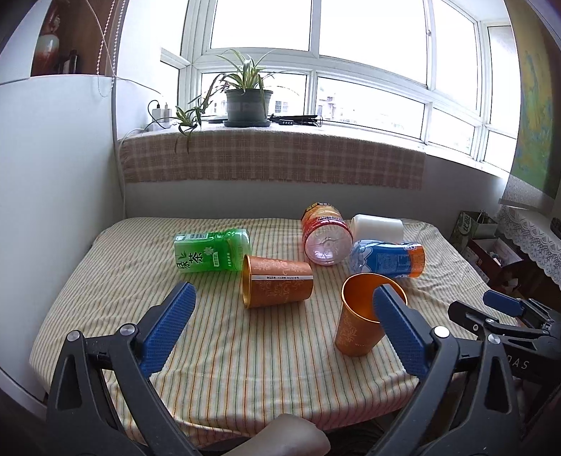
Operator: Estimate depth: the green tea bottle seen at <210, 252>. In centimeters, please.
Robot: 30.8 centimeters.
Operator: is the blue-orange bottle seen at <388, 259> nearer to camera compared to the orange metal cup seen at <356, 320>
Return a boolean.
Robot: False
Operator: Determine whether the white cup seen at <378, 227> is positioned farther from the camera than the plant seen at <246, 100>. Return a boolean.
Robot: False
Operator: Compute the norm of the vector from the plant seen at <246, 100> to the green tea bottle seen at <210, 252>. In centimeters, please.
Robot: 45.5 centimeters.
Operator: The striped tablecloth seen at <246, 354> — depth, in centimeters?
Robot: 21.7 centimeters.
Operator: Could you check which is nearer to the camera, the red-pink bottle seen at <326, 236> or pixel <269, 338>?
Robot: Pixel <269, 338>.
